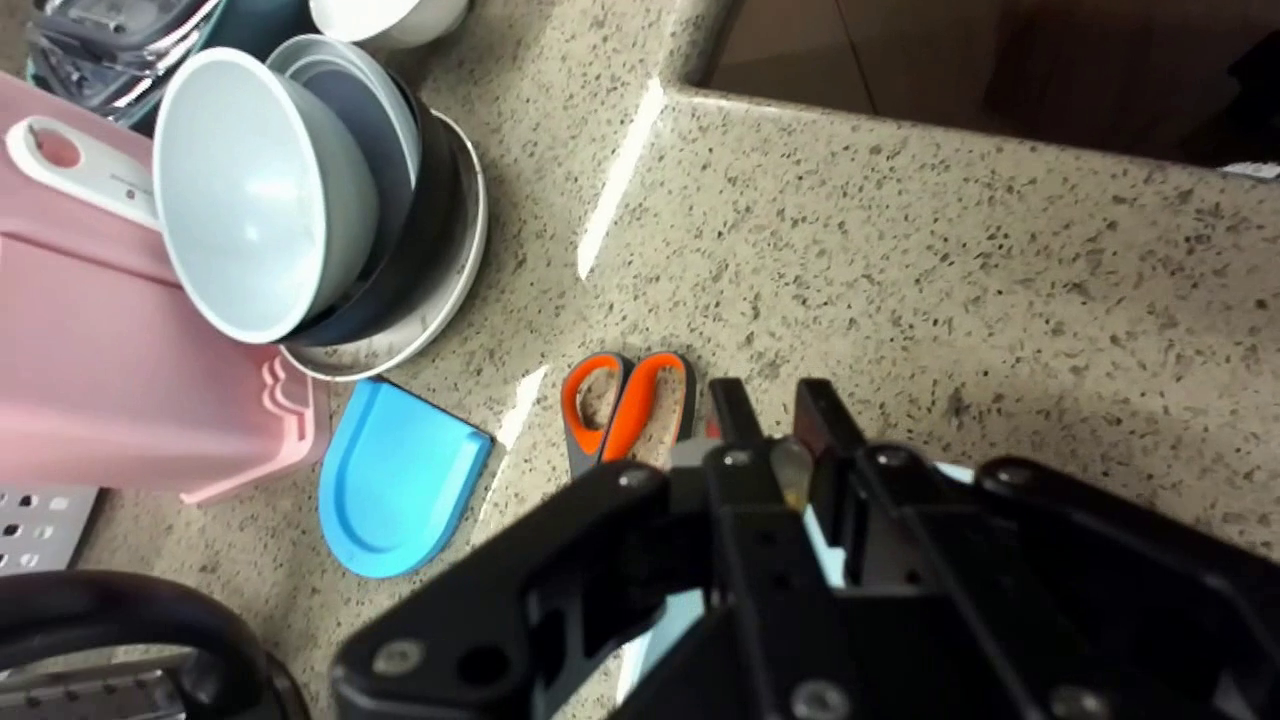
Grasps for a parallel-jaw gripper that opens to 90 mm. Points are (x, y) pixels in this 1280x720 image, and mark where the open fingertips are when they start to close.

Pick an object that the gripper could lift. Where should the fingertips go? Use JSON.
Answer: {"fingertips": [[405, 489], [474, 530]]}

